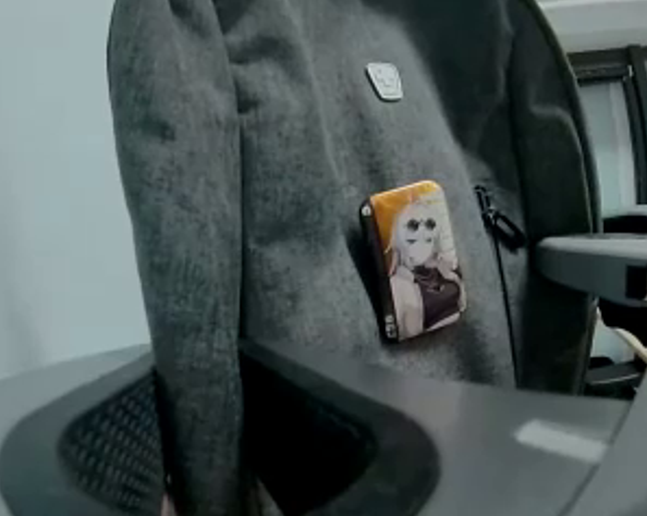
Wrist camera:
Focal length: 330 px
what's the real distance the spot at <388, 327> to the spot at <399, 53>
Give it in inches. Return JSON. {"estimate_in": 5.8}
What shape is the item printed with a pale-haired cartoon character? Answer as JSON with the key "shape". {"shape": "rectangle with rounded corners"}
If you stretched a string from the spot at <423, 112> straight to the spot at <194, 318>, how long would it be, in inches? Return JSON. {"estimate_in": 6.4}
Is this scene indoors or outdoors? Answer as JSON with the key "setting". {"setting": "indoors"}
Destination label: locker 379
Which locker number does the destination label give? Locker 379
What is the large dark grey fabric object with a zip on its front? A backpack
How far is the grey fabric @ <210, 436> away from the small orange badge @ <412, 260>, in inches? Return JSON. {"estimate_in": 4.5}
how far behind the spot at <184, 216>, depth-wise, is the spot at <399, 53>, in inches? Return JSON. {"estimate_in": 3.2}
